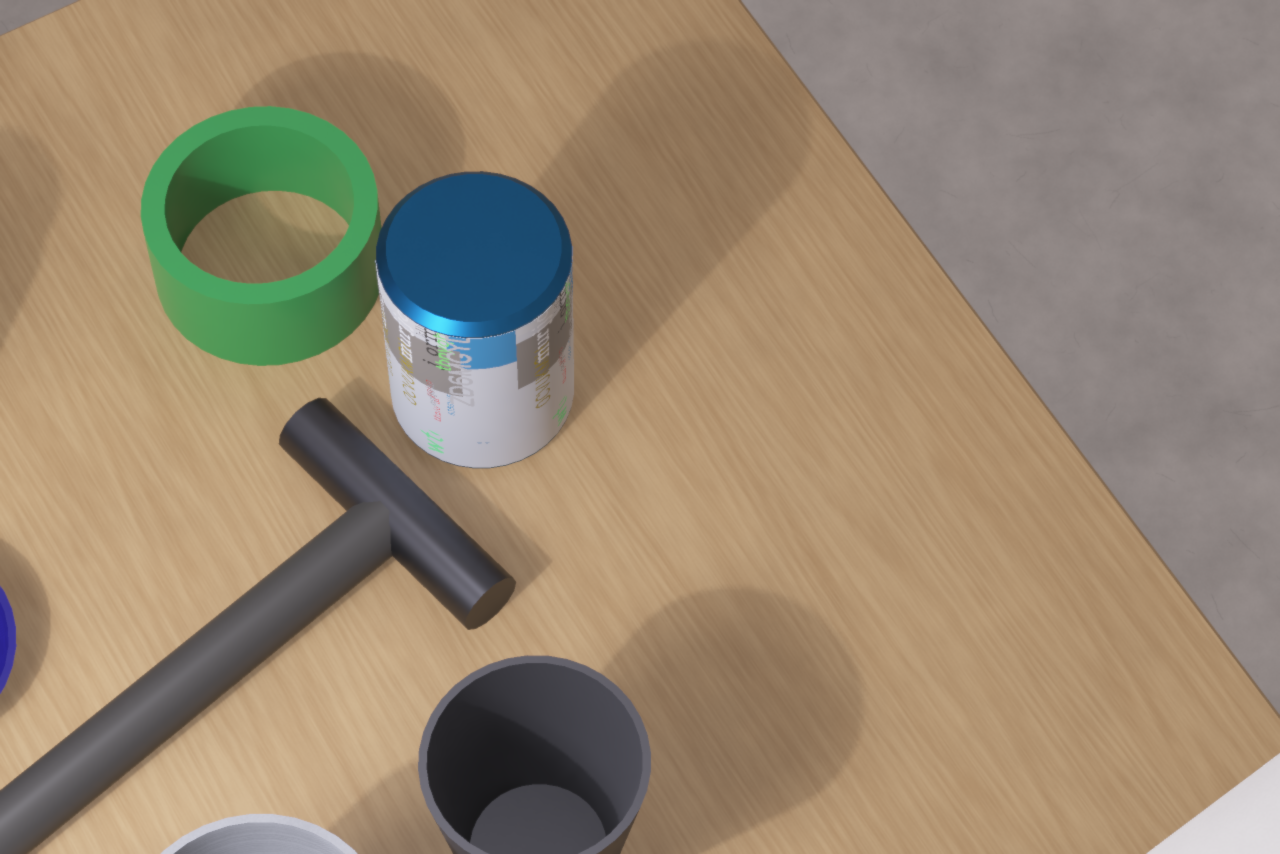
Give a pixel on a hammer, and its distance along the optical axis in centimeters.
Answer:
(265, 618), 118.7 centimeters

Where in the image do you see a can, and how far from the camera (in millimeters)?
(478,317), 1154 millimeters

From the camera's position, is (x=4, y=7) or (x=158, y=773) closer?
(x=158, y=773)

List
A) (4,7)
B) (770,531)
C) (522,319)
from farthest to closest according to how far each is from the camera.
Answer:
1. (4,7)
2. (770,531)
3. (522,319)

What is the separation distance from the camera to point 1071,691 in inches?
47.38

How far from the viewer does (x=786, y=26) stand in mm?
2291

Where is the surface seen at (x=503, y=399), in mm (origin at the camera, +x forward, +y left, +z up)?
(1198, 52, 11)

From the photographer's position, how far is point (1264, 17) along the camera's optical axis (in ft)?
7.547

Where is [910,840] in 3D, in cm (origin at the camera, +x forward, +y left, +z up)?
(117.3, -10.2, -15.6)

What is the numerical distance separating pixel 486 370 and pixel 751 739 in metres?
0.174

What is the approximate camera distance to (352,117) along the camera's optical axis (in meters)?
1.331

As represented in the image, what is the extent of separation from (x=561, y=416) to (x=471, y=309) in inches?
4.03

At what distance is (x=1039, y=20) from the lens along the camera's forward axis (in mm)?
2296

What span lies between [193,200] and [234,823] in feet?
1.062

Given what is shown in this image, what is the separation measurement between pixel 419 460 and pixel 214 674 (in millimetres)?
129

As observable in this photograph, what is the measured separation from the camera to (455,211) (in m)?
1.177

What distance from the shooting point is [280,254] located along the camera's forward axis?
1297mm

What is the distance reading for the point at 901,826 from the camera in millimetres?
1175

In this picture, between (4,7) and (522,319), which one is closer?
(522,319)
